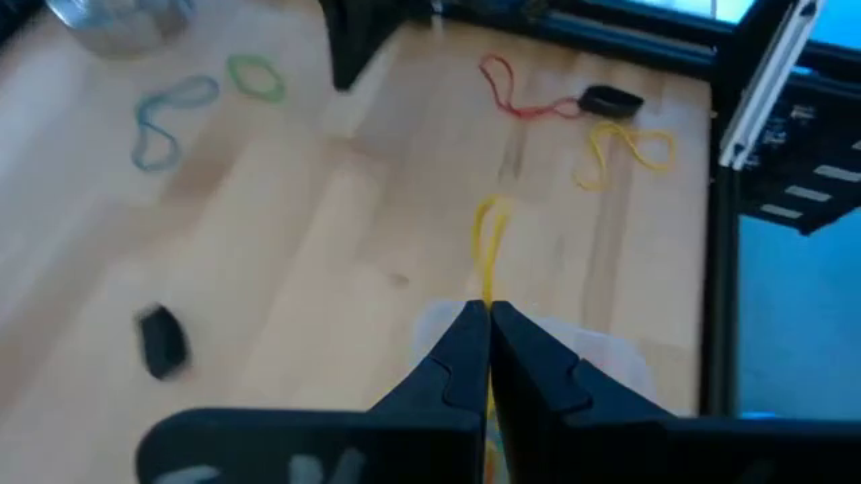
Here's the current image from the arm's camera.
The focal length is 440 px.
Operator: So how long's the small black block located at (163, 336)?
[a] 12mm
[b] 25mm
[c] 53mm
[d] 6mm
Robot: c
